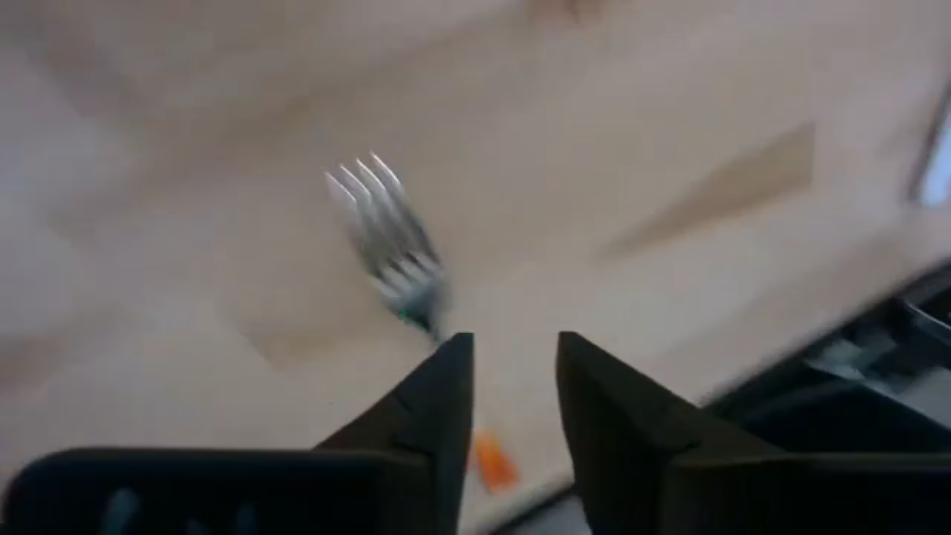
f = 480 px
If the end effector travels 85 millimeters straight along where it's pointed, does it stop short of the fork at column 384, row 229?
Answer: No
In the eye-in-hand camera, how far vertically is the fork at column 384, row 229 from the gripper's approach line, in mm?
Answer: 12 up
